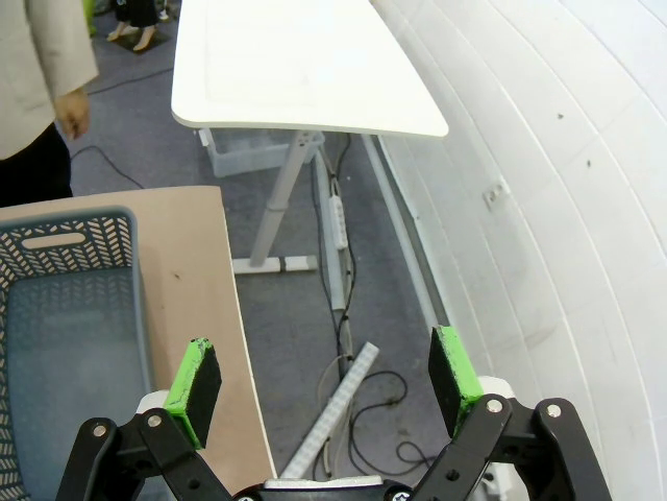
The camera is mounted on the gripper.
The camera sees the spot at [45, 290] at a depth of 38.5 centimeters.
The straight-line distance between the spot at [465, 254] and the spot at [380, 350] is 51.5 centimeters.
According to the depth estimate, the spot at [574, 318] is 100.1 centimeters from the camera.
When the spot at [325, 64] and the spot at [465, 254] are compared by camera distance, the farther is the spot at [465, 254].
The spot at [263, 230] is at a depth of 120.3 centimeters.
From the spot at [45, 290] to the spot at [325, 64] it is 71.0 centimeters.
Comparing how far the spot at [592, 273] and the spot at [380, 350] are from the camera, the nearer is the spot at [592, 273].
